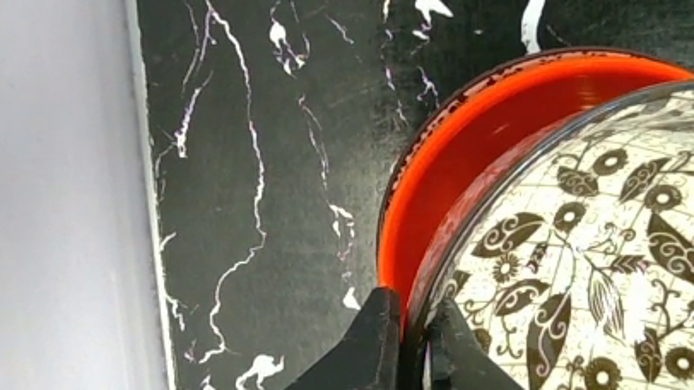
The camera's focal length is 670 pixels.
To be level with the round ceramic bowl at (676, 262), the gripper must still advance 2.0 centimetres.
